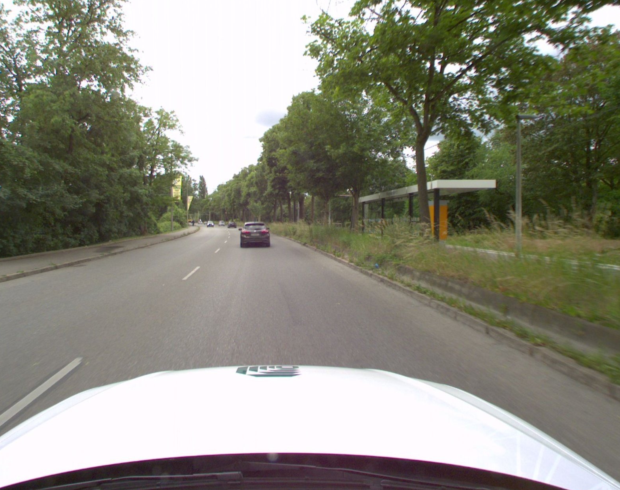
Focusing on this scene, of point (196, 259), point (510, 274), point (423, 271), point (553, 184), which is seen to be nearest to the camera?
point (510, 274)

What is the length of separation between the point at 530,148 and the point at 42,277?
2973 cm

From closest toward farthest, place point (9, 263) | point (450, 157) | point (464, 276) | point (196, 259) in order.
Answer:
point (464, 276) < point (9, 263) < point (196, 259) < point (450, 157)

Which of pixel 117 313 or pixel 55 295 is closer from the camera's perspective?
pixel 117 313

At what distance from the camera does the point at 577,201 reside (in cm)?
2656

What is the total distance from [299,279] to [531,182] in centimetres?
2413

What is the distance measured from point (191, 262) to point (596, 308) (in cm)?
1181

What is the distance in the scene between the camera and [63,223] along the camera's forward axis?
20.1 metres

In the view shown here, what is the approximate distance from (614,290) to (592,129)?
26252 mm

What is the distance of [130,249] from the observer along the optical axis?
2028 cm

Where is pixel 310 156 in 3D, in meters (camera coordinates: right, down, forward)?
(-0.12, -4.32, 18.79)

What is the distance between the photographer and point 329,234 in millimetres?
18871

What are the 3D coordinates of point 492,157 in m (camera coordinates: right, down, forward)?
(15.57, -7.66, 35.28)

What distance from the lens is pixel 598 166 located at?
981 inches

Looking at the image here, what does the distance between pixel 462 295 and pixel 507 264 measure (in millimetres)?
929

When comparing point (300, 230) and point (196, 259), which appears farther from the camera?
point (300, 230)

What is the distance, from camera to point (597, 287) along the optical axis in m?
5.13

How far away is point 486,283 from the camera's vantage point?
21.8 ft

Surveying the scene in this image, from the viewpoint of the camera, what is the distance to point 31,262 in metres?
12.6

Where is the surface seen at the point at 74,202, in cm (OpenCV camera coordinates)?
(-1103, -195, 1648)

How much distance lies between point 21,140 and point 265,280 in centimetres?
1222

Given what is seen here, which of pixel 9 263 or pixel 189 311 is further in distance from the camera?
pixel 9 263

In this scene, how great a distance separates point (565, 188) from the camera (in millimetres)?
26774
